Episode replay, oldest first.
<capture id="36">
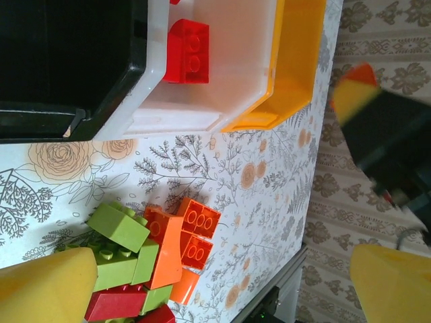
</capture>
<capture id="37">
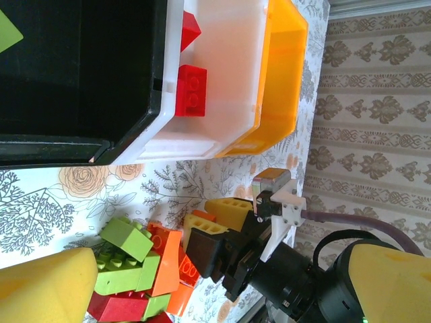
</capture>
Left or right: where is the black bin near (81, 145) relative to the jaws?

left

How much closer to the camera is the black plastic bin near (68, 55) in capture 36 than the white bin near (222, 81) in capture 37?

12.6 cm

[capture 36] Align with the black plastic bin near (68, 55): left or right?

left

